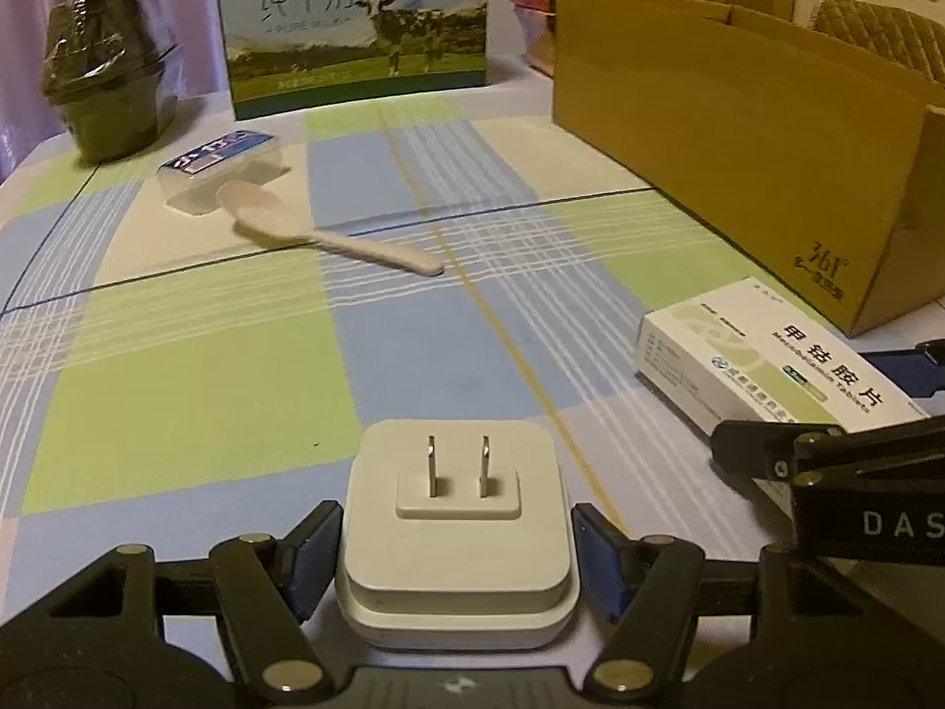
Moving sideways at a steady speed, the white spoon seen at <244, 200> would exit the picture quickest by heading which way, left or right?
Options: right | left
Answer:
left
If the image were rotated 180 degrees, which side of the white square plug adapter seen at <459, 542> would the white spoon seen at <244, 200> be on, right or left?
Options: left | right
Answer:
right
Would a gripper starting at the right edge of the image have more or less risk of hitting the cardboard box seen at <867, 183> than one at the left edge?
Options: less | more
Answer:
more
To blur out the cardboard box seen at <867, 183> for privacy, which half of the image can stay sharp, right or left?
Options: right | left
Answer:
left
